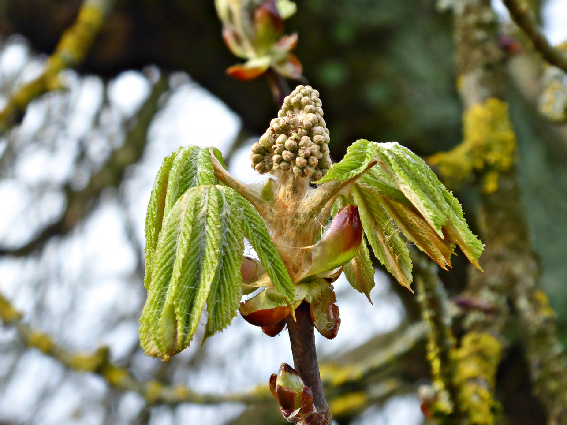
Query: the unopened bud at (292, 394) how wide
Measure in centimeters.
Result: 1.0cm wide.
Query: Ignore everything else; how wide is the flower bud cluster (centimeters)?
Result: Approximately 1.9cm.
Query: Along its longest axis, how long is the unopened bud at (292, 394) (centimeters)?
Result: It's about 1.6cm long.
